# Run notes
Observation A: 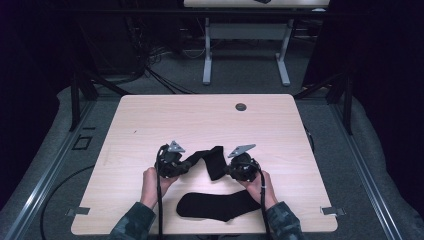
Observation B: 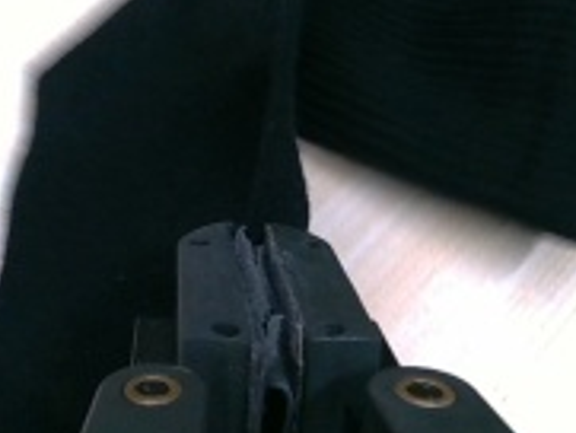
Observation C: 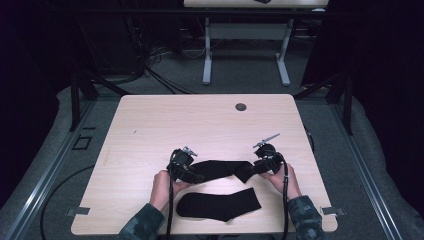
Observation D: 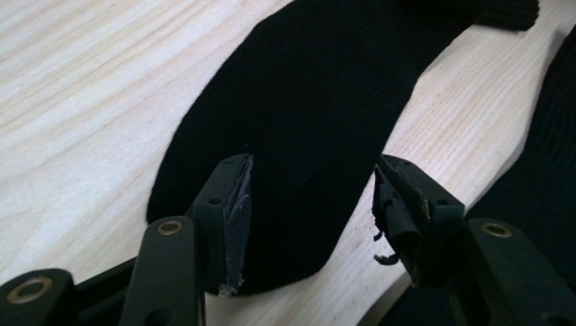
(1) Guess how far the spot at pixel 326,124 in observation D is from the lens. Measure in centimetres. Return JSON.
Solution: {"value_cm": 13.1}
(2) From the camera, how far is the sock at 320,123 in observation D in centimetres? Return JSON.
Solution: {"value_cm": 13.1}
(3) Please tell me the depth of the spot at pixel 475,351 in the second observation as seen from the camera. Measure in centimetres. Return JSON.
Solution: {"value_cm": 16.6}
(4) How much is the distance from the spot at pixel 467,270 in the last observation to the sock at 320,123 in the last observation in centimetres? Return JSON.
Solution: {"value_cm": 8.2}
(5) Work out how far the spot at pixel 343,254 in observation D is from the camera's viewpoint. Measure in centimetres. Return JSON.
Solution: {"value_cm": 12.2}
